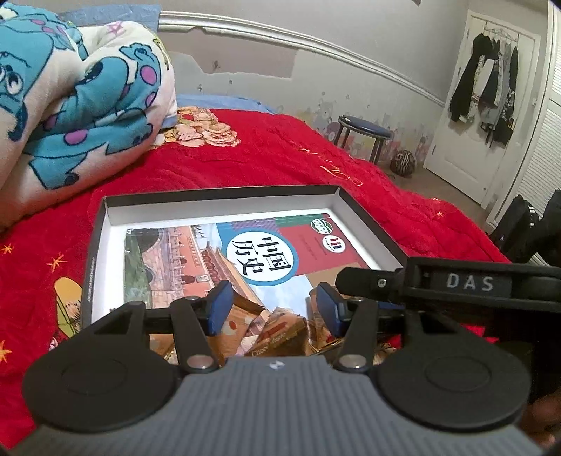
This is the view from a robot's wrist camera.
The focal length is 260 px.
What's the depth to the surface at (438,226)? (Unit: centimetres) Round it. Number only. 41
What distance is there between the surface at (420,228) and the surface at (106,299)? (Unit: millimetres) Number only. 445
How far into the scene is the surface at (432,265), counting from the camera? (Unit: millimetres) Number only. 102
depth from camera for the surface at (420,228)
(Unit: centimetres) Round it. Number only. 39
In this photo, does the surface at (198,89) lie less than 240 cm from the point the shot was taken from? yes
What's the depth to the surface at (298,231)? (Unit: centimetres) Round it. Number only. 32
